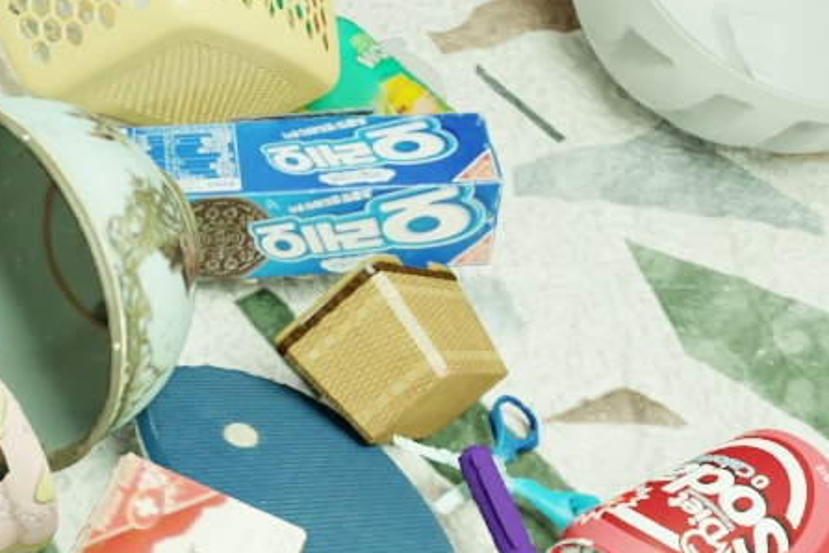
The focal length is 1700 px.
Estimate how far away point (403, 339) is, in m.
0.740
